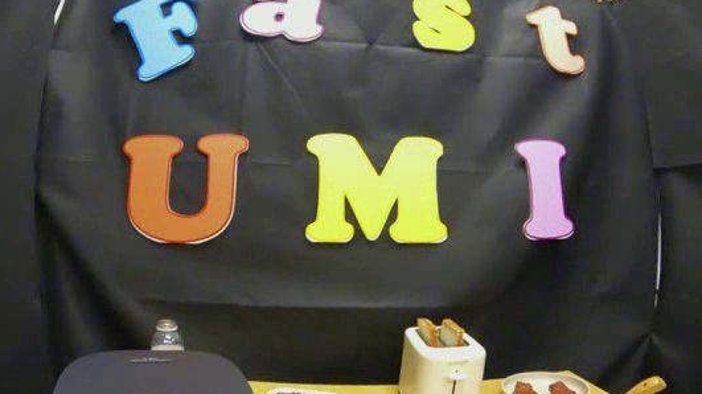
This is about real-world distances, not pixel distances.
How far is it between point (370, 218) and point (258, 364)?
0.48 meters

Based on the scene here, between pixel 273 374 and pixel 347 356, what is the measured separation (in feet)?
0.61

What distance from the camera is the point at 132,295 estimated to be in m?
0.90

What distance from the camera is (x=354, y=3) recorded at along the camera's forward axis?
109.5 cm

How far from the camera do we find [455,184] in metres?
1.05

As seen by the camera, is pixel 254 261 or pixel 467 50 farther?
pixel 467 50

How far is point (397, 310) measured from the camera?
969 mm

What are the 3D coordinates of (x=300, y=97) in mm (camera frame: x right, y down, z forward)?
(-123, -291, 1044)

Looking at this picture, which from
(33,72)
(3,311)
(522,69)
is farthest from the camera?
(522,69)

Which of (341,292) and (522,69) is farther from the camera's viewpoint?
(522,69)

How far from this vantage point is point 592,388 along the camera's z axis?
2.441ft

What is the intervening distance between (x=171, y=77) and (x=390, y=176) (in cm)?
64.8

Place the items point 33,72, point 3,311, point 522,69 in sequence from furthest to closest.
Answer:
point 522,69
point 33,72
point 3,311

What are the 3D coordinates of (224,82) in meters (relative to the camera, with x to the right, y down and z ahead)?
(-0.320, -0.344, 1.024)

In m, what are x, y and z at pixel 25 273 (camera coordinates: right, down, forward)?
(-0.790, 0.197, 0.789)

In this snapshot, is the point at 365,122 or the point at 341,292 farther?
the point at 365,122

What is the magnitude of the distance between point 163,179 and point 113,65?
16.87 inches

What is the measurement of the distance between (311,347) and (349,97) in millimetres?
712

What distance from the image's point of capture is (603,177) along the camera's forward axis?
107.3cm

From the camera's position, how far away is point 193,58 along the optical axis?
1023 millimetres

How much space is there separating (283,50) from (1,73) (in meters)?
0.75

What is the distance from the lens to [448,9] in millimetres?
1120

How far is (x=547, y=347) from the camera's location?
100.5cm
